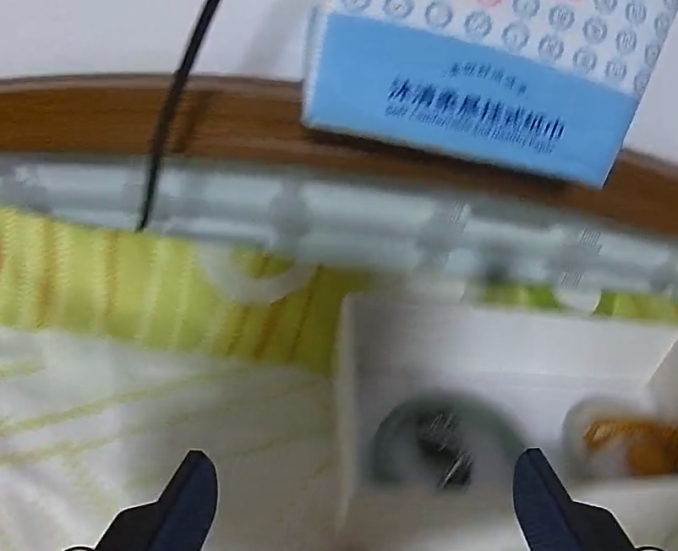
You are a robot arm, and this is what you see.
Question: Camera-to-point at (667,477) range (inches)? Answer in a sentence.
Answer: The point at (667,477) appears at a camera distance of 7.6 inches.

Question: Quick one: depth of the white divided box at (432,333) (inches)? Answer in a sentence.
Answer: Looking through the camera, the white divided box at (432,333) is about 9.0 inches away.

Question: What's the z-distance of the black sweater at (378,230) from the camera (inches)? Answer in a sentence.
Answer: I can't spot any black sweater.

